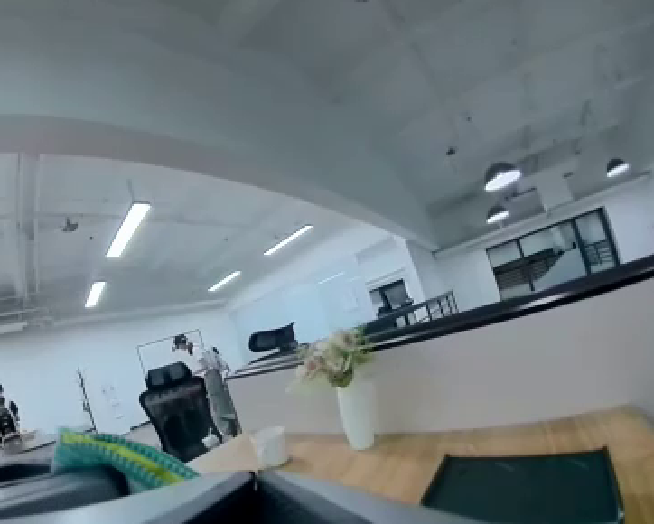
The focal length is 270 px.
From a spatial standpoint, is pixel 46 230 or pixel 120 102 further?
pixel 46 230

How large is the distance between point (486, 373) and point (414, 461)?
0.248 metres

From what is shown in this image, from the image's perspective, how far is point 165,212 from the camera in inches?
136.95

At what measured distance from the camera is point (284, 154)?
78.58 inches

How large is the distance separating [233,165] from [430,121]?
319.7cm

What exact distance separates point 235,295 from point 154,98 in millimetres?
4748

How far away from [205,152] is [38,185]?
92.32 inches

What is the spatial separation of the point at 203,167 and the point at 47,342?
5.068 m

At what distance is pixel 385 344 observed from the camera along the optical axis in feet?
2.226

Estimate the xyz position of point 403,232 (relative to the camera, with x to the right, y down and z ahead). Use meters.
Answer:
(1.200, -0.481, 4.462)

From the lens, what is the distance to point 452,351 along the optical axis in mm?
595

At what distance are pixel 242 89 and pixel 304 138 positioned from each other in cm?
66.3

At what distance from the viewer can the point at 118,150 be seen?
42.28 inches

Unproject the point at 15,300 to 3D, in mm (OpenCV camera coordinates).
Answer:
(-5496, 295, 2902)

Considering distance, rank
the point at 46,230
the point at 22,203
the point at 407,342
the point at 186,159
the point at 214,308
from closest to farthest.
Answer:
1. the point at 407,342
2. the point at 186,159
3. the point at 22,203
4. the point at 46,230
5. the point at 214,308

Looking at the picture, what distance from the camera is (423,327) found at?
26.95 inches

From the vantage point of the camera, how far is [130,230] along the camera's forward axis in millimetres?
2633

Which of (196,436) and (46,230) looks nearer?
(196,436)

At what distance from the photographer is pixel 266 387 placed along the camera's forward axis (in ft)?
2.862

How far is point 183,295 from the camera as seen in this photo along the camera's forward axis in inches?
205.91

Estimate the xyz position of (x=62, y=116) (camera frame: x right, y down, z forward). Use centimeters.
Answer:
(-97.7, -67.4, 75.6)

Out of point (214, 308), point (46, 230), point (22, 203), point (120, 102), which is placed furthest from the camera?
point (214, 308)

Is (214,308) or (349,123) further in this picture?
(214,308)
